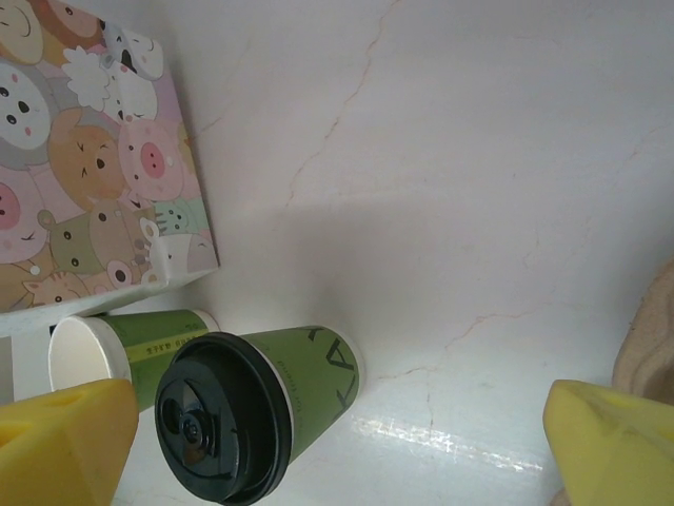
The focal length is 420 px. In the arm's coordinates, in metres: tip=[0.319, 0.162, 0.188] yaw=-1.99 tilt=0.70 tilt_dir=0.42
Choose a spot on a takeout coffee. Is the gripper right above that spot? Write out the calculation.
Takeout coffee: pixel (254, 412)
Where the gripper would land: (498, 305)
Gap right in the picture ~ -0.086 m
Gap up in the picture ~ -0.044 m
Picture right, in the arm's axes = (cos(yaw), sin(yaw)) = (cos(-1.99), sin(-1.99)) = (-0.407, -0.913)
Picture up, in the arm's axes = (-sin(yaw), cos(yaw)) = (0.913, -0.407)
Move = gap right * picture right + gap up * picture up = -0.086 * (-0.407, -0.913) + (-0.044) * (0.913, -0.407) = (-0.005, 0.096) m
New position = tip + move = (0.319, 0.162) + (-0.005, 0.096) = (0.314, 0.258) m
Length of the move = sqrt((-0.005)**2 + 0.096**2) = 0.096 m
Lined up (within 0.02 m)? 0.096 >= 0.02, so no
